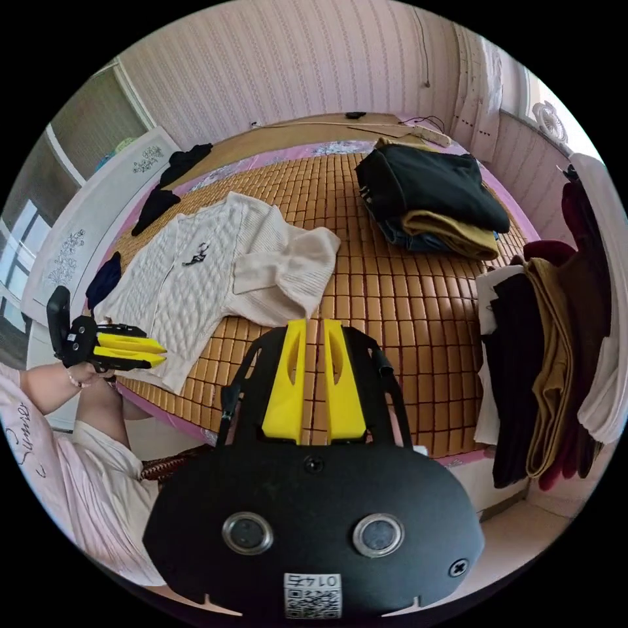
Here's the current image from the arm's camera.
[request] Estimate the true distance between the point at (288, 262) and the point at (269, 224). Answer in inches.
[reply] 5.1
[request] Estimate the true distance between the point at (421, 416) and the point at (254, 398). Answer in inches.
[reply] 9.6
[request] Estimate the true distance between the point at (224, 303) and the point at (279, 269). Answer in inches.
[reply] 4.7
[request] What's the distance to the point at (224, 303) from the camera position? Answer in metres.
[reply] 0.315
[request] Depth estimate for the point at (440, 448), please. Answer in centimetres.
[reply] 18.6
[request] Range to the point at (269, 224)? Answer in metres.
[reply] 0.375
